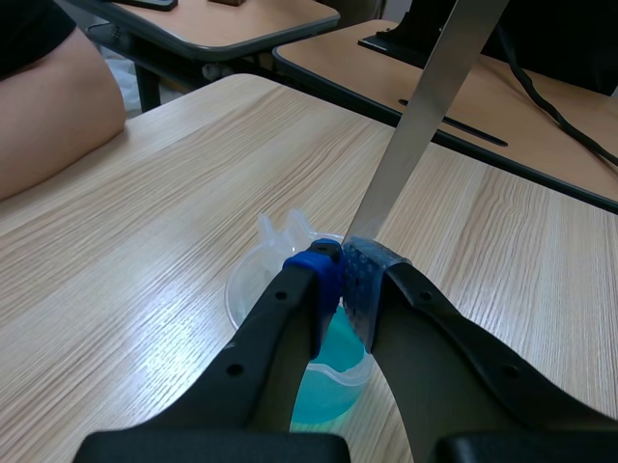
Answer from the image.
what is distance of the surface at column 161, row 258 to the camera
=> About 31.4 centimetres
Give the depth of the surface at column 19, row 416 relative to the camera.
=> About 21.7 centimetres
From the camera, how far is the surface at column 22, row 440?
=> About 21.0 centimetres
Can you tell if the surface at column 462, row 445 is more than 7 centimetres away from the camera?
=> No
